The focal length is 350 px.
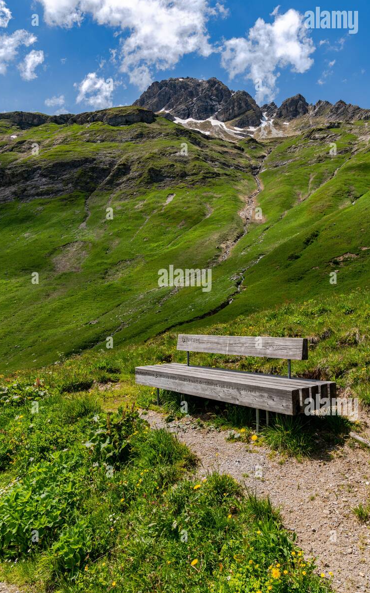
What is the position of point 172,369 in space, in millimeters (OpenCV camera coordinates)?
(-397, 2363, 11010)

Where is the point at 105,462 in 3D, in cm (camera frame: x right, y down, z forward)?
(-179, 374, 768)

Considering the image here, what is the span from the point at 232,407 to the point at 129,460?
307 cm

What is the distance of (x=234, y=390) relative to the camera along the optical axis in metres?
8.22

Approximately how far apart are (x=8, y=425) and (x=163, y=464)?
5847mm

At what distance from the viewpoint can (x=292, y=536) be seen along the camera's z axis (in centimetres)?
503

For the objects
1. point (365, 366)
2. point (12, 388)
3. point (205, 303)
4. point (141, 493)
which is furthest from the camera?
point (205, 303)

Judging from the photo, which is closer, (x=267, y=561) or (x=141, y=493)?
(x=267, y=561)

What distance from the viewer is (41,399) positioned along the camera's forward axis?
1204 cm

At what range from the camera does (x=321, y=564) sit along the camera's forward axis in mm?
4590

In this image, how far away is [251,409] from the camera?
8.93 m

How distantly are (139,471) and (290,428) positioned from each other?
337 centimetres

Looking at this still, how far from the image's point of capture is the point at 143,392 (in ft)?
39.2

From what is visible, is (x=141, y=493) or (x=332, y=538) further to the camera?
(x=141, y=493)

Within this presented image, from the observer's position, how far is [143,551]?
520 centimetres

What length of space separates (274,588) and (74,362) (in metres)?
17.8

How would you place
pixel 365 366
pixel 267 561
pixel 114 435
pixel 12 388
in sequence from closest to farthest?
pixel 267 561, pixel 114 435, pixel 365 366, pixel 12 388

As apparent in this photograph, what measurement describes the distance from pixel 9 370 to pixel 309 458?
52.5 metres

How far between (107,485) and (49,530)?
1.27 meters

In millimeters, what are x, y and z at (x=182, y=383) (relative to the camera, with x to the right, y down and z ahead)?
(-71, 2518, 9867)

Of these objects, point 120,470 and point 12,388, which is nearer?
point 120,470

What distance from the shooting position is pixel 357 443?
701cm

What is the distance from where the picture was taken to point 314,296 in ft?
158
